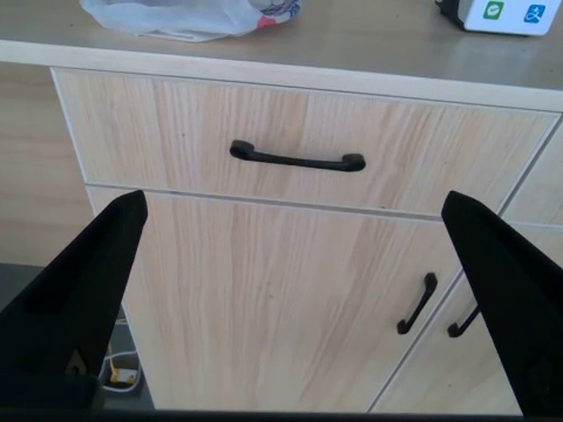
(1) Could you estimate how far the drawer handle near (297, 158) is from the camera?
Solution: 36.0 centimeters.
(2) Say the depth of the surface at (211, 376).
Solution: 70.8 centimeters.
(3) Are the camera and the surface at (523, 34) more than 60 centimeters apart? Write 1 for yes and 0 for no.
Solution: 0
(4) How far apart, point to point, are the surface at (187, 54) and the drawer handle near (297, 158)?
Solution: 13.2 centimeters.
